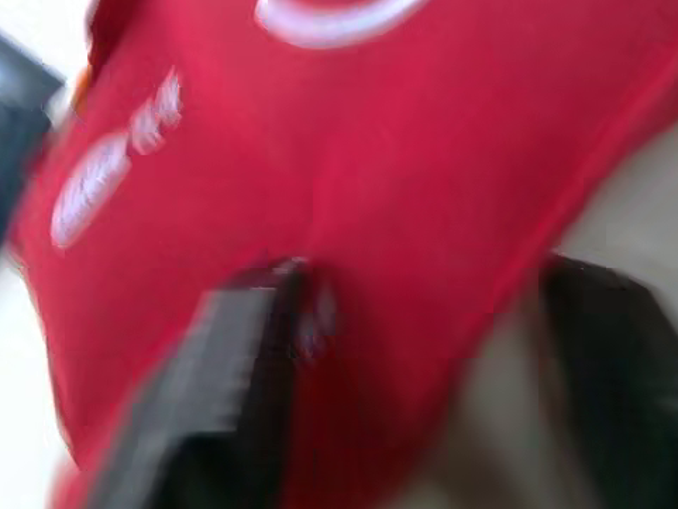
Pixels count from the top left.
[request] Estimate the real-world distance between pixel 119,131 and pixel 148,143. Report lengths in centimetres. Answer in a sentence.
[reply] It's about 1.9cm.
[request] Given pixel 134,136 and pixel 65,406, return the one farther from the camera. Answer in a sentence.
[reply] That would be pixel 134,136.
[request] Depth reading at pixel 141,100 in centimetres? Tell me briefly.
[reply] Close to 17.8cm.
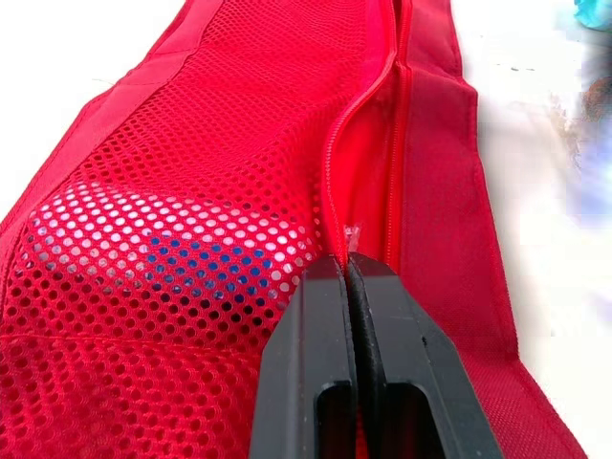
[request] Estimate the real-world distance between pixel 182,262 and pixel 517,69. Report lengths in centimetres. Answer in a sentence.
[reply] It's about 20.7cm.
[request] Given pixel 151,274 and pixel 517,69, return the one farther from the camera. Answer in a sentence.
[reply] That would be pixel 517,69.
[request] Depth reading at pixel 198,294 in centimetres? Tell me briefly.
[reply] Close to 9.5cm.
